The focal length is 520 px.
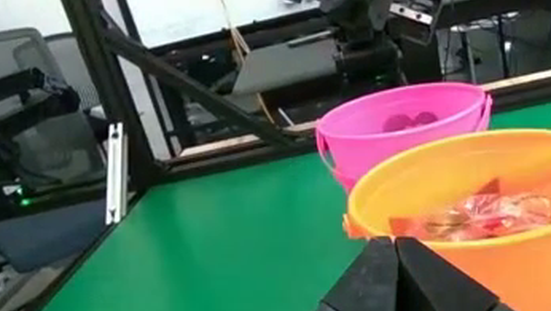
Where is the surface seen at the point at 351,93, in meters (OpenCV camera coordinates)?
(0.112, -0.090, 0.746)

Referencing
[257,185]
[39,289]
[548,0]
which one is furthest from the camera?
[548,0]

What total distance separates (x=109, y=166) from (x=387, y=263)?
2.316ft

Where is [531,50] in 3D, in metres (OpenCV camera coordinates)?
(1.455, -0.603, 2.779)

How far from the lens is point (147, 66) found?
2.483 feet

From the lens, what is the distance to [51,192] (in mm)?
879

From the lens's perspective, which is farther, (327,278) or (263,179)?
(263,179)

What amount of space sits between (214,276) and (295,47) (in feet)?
3.63

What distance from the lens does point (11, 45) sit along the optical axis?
204.6cm

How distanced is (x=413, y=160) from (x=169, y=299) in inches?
10.57

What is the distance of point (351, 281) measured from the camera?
81 millimetres

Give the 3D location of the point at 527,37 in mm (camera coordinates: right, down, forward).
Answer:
(1426, -670, 2761)

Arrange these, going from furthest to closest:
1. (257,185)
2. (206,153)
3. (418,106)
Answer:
1. (206,153)
2. (257,185)
3. (418,106)

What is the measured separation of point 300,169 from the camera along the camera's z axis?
713 mm

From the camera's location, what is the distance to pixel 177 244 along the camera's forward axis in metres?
0.59

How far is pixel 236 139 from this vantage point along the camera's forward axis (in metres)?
0.88

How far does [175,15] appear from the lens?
3.01m

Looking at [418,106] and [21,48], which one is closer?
[418,106]

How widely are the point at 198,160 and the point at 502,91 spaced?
0.49m

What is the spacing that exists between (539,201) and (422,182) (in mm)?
81

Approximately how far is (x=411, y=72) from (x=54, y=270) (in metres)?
0.74

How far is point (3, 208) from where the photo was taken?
2.863 feet
